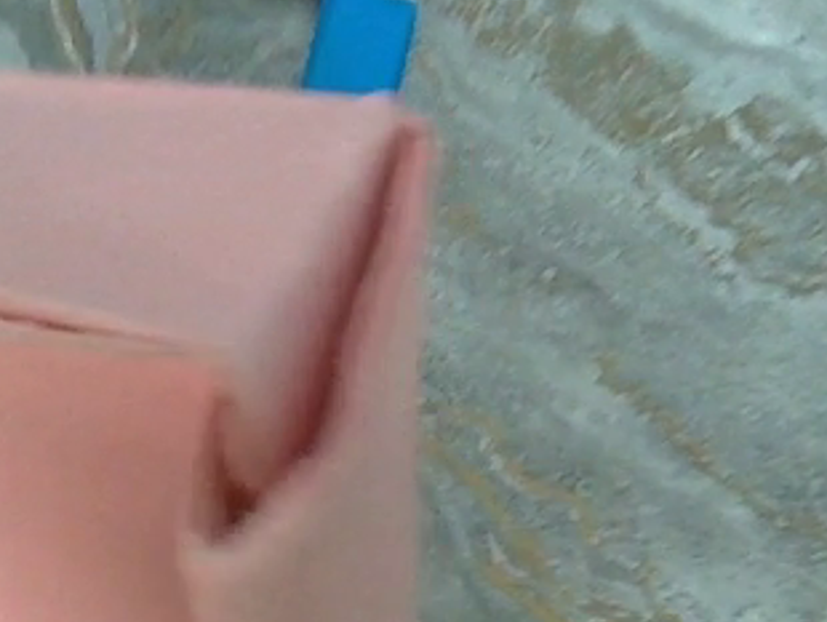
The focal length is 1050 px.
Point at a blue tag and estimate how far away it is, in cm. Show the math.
Position in the image: (366, 22)
Opposite edges: (319, 21), (413, 43)
Span in the image = sqrt((413 - 319)^2 + (43 - 21)^2) = 97 px
Actual span ≈ 2.2 cm
Distance = focal length * actual span / span in the image = 1050 * 2.2 / 97 = 23.8 cm
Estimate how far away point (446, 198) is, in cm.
24.2
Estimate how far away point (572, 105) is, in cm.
25.0
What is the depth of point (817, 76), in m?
0.259
